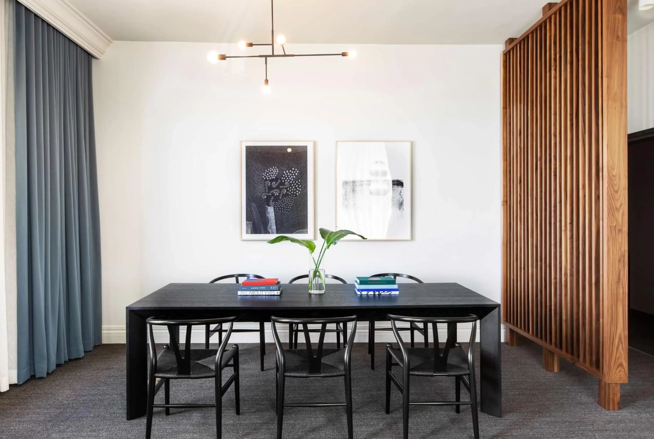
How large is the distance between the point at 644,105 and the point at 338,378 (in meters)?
3.84

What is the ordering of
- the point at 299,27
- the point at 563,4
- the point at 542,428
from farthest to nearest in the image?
the point at 299,27 > the point at 563,4 > the point at 542,428

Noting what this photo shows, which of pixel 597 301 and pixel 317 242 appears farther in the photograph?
pixel 317 242

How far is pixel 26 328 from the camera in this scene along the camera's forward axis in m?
3.07

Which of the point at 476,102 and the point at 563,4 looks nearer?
the point at 563,4

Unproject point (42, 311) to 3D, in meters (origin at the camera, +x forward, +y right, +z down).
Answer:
(3.15, -2.30, 0.74)

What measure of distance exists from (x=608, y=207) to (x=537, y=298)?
1.15m

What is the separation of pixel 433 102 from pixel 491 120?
647mm

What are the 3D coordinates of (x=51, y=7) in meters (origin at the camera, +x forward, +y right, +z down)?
(3.19, -2.25, -1.74)

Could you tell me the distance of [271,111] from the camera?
4.08m

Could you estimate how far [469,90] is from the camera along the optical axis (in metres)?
4.13

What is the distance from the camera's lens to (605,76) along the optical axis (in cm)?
264

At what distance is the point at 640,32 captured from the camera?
3777mm

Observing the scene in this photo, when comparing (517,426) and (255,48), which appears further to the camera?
(255,48)

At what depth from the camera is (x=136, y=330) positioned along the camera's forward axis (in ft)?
8.21

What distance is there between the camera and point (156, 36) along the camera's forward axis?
12.9 feet

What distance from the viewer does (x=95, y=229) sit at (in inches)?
154

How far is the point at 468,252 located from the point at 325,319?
2472mm

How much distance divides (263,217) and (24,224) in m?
1.97

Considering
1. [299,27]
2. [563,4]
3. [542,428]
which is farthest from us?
[299,27]

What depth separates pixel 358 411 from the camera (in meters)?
2.65

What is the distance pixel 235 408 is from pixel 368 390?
0.99 meters

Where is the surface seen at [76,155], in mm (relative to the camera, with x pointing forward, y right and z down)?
(3703, -2382, -608)
